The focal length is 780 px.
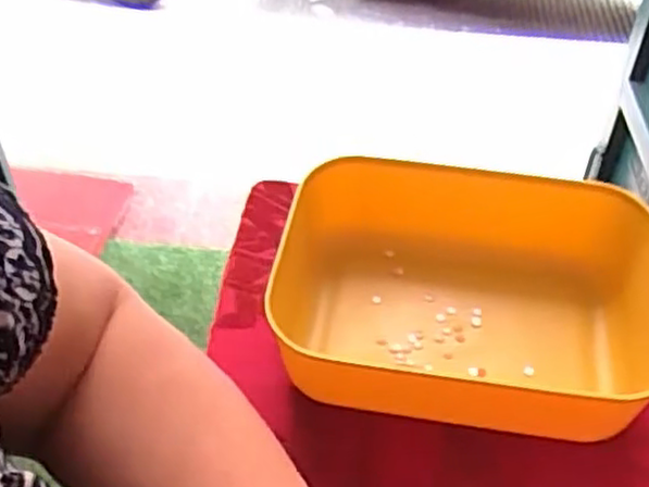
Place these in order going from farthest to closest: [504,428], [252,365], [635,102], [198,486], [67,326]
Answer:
[635,102]
[252,365]
[504,428]
[67,326]
[198,486]

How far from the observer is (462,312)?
431 mm

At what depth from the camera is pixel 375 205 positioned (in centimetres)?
44.7

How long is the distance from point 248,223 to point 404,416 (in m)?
0.17

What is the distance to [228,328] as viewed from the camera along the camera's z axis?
1.401ft

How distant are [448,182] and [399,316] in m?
0.08

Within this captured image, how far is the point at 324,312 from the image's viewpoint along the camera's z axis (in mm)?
446

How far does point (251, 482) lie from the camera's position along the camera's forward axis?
0.986ft

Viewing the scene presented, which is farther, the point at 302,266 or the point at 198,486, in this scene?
the point at 302,266

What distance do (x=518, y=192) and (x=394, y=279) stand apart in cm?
8.6

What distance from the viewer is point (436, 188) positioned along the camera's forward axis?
1.438 feet

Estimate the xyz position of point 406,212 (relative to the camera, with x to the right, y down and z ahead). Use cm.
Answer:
(4.7, -1.8, 44.9)

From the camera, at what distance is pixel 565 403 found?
34.0 centimetres

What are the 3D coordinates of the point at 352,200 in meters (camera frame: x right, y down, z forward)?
(0.016, -0.025, 0.445)

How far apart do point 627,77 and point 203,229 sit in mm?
937

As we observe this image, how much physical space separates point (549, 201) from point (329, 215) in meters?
0.12

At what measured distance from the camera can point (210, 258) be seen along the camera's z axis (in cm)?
160.7

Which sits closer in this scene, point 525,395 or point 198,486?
point 198,486

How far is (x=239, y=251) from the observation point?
47.1cm

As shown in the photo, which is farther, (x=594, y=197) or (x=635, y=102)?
(x=635, y=102)

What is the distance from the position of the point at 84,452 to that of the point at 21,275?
0.09m

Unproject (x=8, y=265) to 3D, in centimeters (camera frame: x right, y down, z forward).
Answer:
(-11.1, 0.8, 27.5)

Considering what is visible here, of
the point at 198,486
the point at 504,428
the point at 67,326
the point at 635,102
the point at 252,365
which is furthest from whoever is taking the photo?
the point at 635,102
